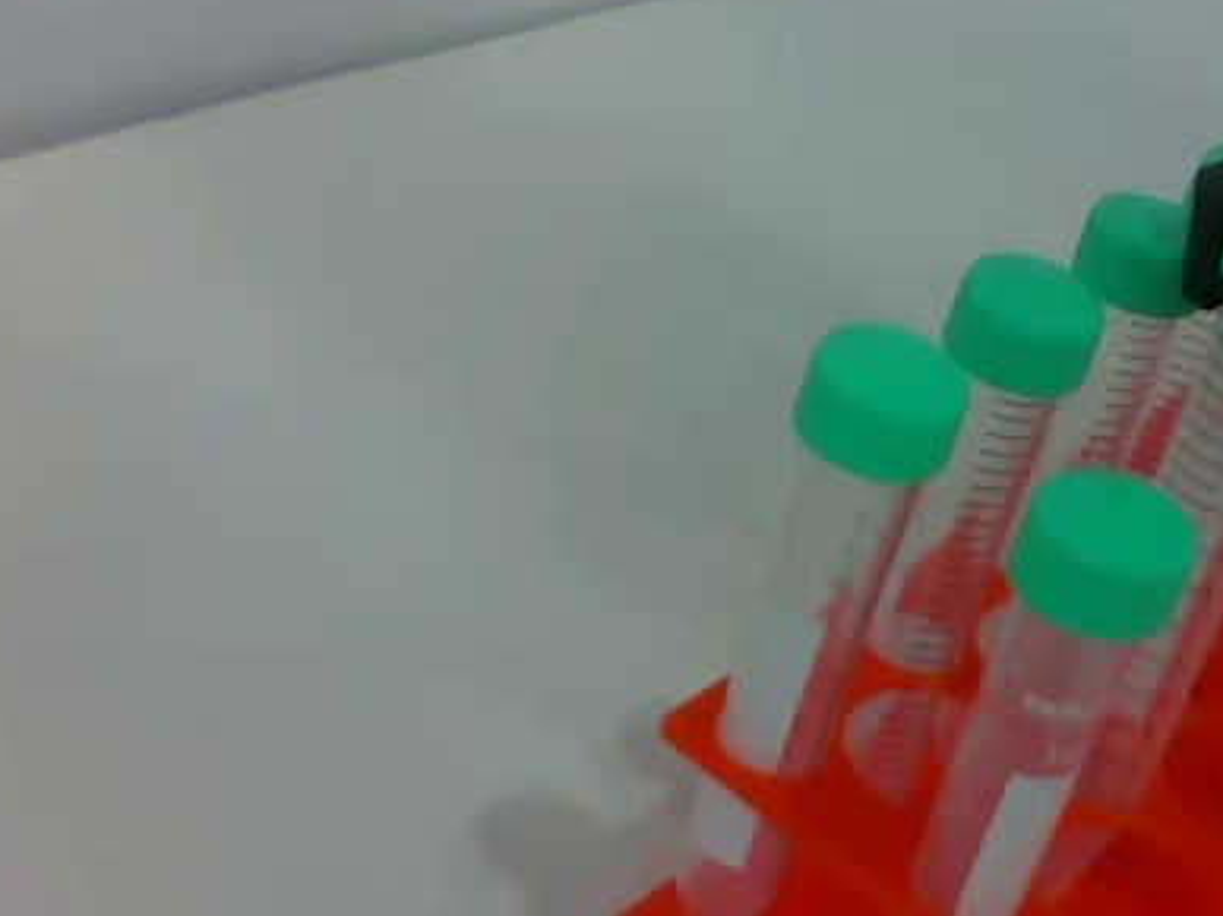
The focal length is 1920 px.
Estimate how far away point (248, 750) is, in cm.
31.3
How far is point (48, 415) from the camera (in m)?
0.36
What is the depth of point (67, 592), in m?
0.33
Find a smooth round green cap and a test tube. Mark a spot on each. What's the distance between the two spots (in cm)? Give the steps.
Smooth round green cap: at (1022, 333), depth ≈ 25.1 cm
Test tube: at (880, 405), depth ≈ 22.7 cm
Gap across the image ≈ 2.3 cm
Depth gap = 25.1 - 22.7 = 2.4 cm
Distance = √(gap across the image² + depth gap²) = √(2.3² + 2.4²) = 3.3 cm
